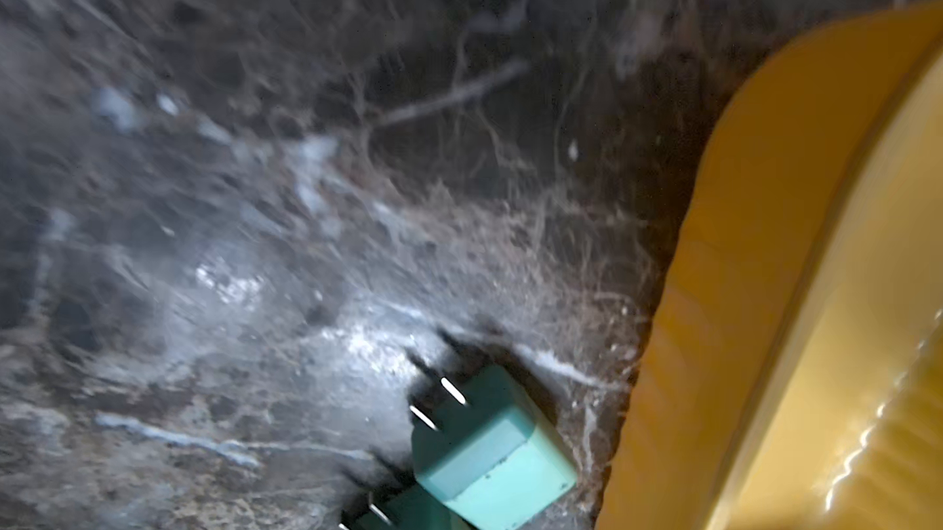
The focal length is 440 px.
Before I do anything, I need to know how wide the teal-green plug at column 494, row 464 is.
around 4.3 centimeters

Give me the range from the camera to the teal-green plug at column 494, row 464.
around 14.1 centimeters

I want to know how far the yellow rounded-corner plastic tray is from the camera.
around 21.1 centimeters

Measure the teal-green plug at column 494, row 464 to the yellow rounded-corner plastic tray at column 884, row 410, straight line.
around 19.8 centimeters

